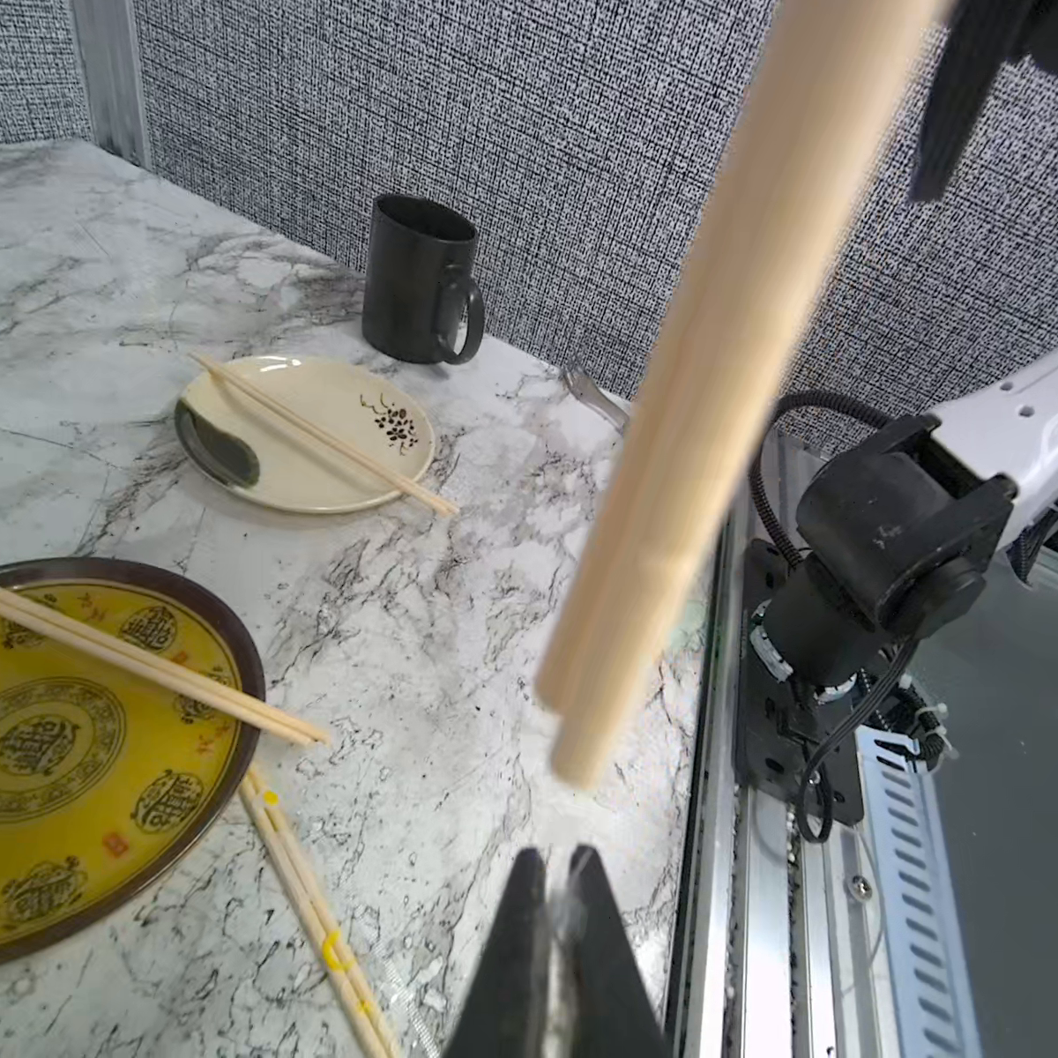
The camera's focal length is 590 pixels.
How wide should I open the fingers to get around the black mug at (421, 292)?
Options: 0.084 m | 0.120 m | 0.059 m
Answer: 0.084 m
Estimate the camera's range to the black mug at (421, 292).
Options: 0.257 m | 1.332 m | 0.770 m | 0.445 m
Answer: 0.445 m
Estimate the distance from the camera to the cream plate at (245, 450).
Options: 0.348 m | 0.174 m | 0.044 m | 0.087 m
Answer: 0.348 m
